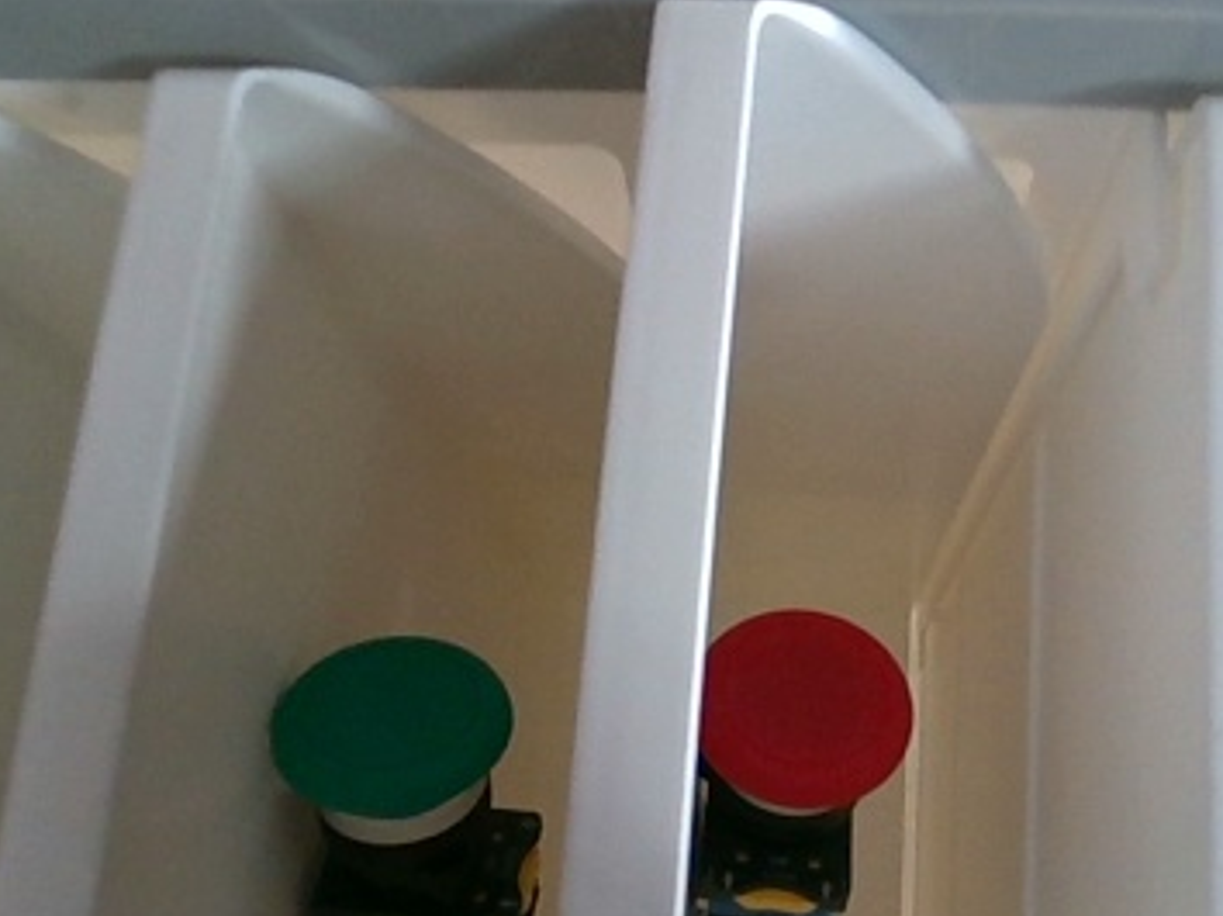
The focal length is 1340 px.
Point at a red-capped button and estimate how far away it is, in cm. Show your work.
Position in the image: (810, 710)
Edge pixels: (806, 610), (806, 810)
Apparent size = 810 - 610 = 200 px
Physical size: about 3.7 cm
Depth = focal length * physical size / apparent size = 1340 * 3.7 / 200 = 24.8 cm
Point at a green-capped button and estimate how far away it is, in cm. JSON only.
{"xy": [388, 727], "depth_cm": 21.5}
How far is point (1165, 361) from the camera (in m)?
0.173
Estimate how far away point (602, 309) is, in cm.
23.2
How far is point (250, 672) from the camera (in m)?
0.196
